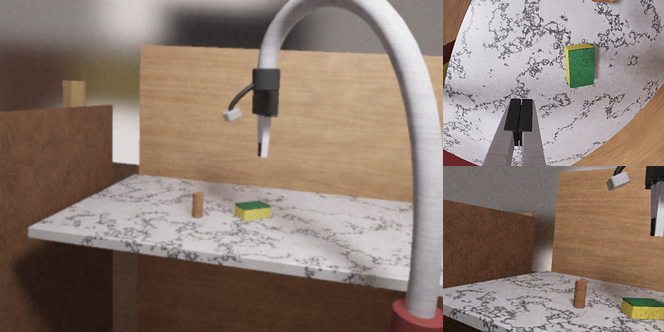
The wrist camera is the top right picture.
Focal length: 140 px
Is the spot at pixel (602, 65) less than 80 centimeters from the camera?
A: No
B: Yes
B
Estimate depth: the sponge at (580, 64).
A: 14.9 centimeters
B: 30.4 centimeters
B
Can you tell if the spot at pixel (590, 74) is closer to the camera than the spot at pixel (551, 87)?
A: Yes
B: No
A
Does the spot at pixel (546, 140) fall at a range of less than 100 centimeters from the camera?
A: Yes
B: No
A
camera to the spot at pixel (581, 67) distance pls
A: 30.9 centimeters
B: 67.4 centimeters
A
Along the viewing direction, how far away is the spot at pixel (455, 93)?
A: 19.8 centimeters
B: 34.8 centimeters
B
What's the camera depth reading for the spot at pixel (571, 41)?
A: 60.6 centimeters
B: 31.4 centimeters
B
